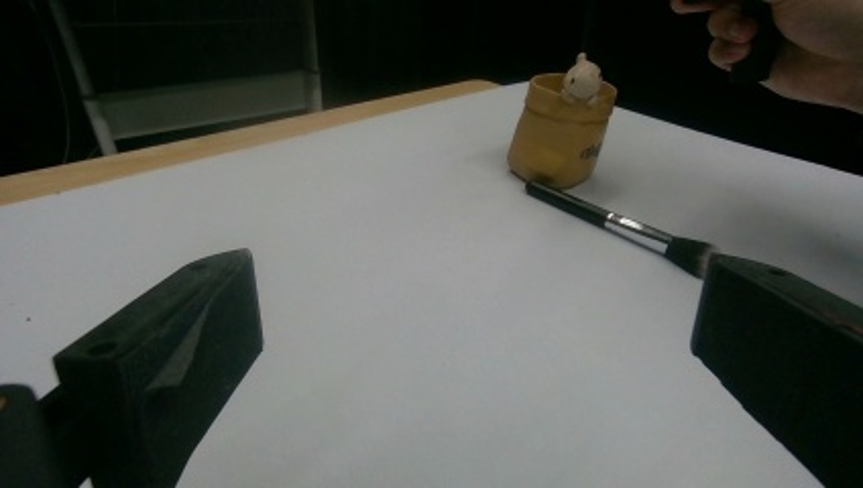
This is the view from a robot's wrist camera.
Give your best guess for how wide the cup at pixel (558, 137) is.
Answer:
The cup at pixel (558, 137): about 7.0cm.
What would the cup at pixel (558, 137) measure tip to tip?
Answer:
My estimate is 10.2cm.
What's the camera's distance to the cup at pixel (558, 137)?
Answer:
Somewhere near 35.0cm.
